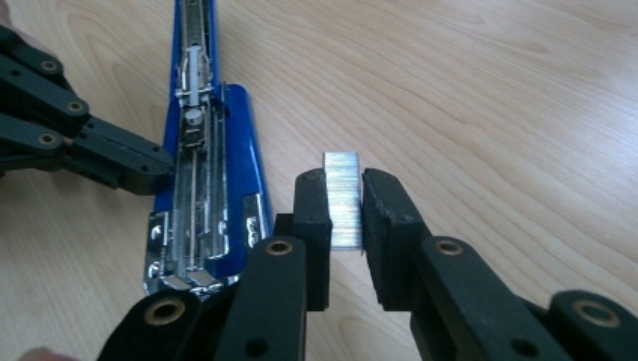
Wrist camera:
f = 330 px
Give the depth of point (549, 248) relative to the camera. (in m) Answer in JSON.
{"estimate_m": 0.151}
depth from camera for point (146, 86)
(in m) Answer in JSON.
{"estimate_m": 0.222}
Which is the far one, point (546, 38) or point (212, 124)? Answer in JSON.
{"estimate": "point (546, 38)"}
